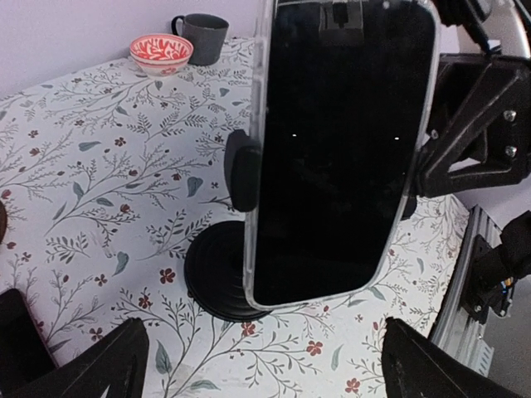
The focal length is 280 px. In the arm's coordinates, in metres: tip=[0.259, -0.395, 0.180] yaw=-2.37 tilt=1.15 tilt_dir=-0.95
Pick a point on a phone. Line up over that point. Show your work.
Phone: pixel (345, 70)
Spot straight below the gripper: (203, 367)
Offset right in the picture ~ 0.006 m
Offset up in the picture ~ 0.068 m
Picture right, in the arm's axes = (cos(yaw), sin(yaw)) = (cos(-2.37), sin(-2.37)) = (-0.717, -0.697)
Picture up, in the arm's axes = (-sin(yaw), cos(yaw)) = (0.697, -0.717)
Move = offset right * picture right + offset up * picture up = 0.006 * (-0.717, -0.697) + 0.068 * (0.697, -0.717) = (0.043, -0.053) m
Goal = tip + move = (0.259, -0.395) + (0.043, -0.053) = (0.302, -0.448) m
Length of the move = sqrt(0.043**2 + (-0.053)**2) = 0.068 m
Lined up before moving (within 0.02 m)? 0.068 >= 0.02, so no
